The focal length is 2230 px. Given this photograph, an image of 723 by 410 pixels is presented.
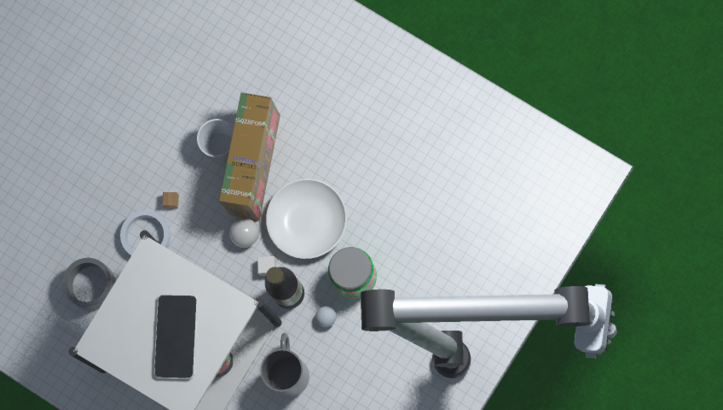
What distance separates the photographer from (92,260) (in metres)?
4.290

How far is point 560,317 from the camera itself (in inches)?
144.00

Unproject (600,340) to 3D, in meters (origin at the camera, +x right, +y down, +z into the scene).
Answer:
(0.405, 0.229, 3.771)

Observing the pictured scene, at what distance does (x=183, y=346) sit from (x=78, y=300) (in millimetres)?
362

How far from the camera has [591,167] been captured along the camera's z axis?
4289mm

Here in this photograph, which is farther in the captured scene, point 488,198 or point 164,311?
point 488,198

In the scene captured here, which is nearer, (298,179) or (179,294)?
(179,294)

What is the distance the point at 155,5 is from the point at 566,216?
3.006 ft

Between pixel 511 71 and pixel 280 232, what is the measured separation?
1.090m

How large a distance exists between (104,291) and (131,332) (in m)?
0.272

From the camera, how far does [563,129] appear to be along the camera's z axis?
430.8 centimetres

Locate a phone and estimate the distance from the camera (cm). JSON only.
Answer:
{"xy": [176, 336], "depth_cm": 400.8}

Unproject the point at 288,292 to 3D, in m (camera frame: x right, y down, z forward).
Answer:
(-0.136, 0.162, 4.143)

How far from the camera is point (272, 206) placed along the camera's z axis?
4299 millimetres

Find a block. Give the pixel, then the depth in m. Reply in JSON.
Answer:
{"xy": [265, 264], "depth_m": 4.276}

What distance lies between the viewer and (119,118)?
14.395 feet

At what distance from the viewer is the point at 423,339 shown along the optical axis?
381.0 centimetres

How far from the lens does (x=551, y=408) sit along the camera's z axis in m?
5.047

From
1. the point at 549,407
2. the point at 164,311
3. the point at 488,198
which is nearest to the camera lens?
the point at 164,311
